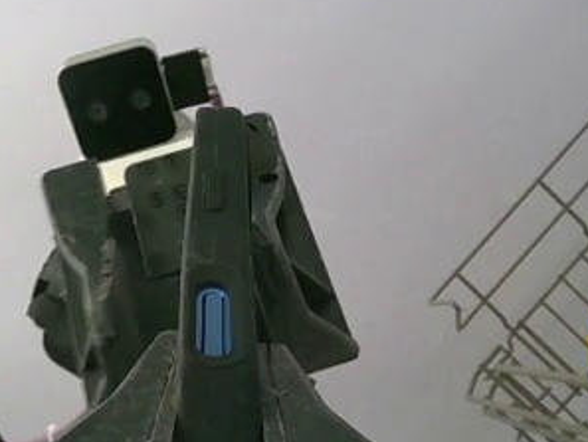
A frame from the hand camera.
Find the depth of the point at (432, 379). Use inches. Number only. 31.6
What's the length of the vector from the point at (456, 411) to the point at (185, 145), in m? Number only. 0.574
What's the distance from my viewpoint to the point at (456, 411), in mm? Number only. 802
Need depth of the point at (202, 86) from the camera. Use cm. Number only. 32.2
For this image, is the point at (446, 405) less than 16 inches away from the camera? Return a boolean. False
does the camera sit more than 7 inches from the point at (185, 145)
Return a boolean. True
